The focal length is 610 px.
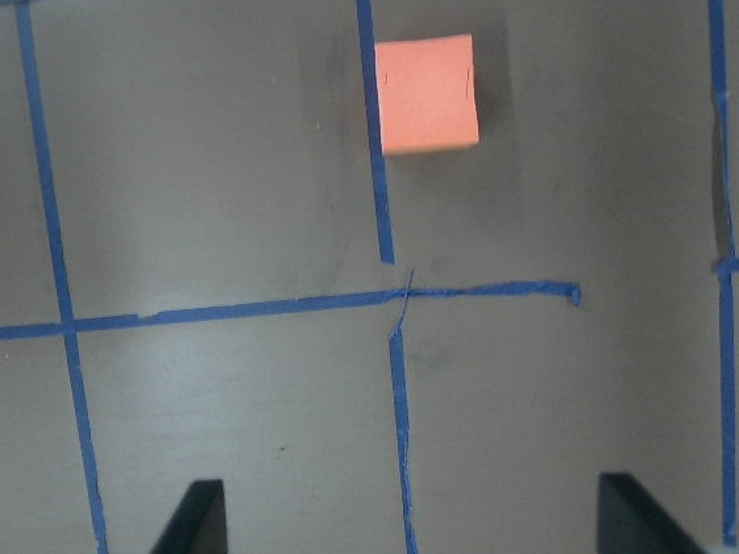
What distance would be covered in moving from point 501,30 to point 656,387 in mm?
282

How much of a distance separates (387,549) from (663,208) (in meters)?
0.329

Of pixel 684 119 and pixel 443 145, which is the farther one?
pixel 684 119

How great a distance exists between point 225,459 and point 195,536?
373 mm

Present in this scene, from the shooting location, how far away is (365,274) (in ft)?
1.478

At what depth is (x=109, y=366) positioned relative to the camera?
467 millimetres

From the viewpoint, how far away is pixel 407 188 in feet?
1.448

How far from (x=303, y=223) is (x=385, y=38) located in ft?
0.467

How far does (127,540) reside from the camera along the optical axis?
48.6 cm

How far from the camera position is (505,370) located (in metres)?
0.457

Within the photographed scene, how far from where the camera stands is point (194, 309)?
459 millimetres

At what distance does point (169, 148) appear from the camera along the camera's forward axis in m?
0.442

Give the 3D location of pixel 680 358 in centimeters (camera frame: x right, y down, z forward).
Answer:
(22.8, 6.0, 45.1)

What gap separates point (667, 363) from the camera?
0.452 meters

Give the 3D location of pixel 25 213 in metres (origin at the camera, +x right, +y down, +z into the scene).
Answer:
(-0.257, -0.047, 0.453)

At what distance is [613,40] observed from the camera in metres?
0.421

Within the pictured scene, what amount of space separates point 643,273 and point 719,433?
0.136 meters

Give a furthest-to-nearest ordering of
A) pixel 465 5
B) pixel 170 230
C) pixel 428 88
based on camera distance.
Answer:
pixel 170 230
pixel 465 5
pixel 428 88

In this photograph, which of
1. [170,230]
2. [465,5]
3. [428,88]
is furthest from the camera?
[170,230]

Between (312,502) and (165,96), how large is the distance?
324 mm

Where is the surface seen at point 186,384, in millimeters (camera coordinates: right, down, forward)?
(-140, 83, 467)

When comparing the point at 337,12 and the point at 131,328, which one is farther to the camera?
the point at 131,328
